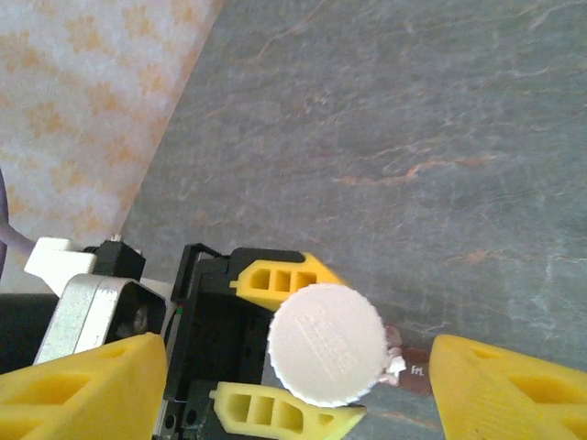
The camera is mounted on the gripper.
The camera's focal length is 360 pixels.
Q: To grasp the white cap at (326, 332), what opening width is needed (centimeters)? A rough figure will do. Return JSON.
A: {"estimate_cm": 4}
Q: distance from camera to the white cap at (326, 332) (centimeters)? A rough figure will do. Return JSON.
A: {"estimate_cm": 12}
